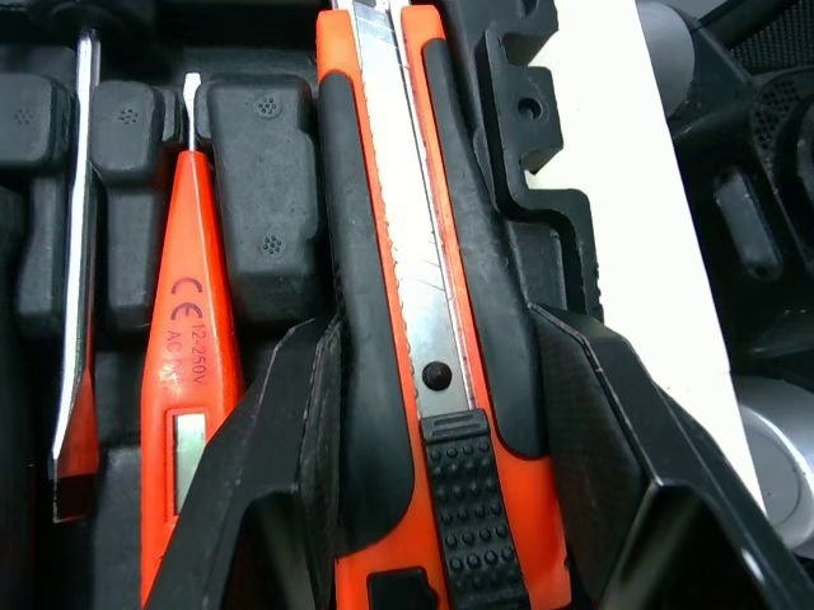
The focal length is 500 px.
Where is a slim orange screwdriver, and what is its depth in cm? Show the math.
Position in the image: (193, 380)
Opposite edges: (150, 337), (235, 342)
Span in pixels = sqrt((235 - 150)^2 + (342 - 337)^2) = 85 px
True span ≈ 1.5 cm
Distance = focal length * true span / span in pixels = 500 * 1.5 / 85 = 8.8 cm
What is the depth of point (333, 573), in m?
0.077
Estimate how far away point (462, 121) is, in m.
0.107
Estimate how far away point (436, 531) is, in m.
0.081
